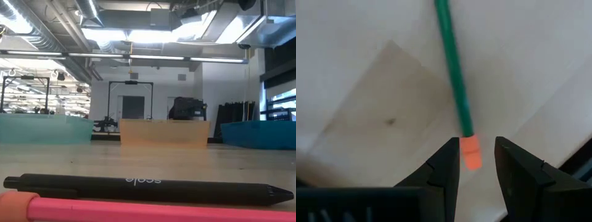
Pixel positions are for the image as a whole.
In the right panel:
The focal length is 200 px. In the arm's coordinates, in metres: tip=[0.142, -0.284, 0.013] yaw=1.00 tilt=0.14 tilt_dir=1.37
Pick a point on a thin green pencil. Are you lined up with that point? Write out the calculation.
Thin green pencil: pixel (452, 68)
Spot straight below the gripper: (469, 134)
Error right in the image ≈ -0.010 m
Error up in the image ≈ 0.041 m
Image right, in the arm's axes = (cos(yaw), sin(yaw)) = (cos(1.00), sin(1.00)) = (0.540, 0.841)
Image up, in the arm's axes = (-sin(yaw), cos(yaw)) = (-0.841, 0.540)
Move = error right × image right + error up × image up = -0.010 × (0.540, 0.841) + 0.041 × (-0.841, 0.540) = (-0.040, 0.014) m
Goal = tip + move = (0.142, -0.284) + (-0.040, 0.014) = (0.102, -0.270) m
Distance to move = √((-0.040)² + 0.014²) = 0.042 m
Lined up (within 0.02 m)? 0.042 ≥ 0.02, so no
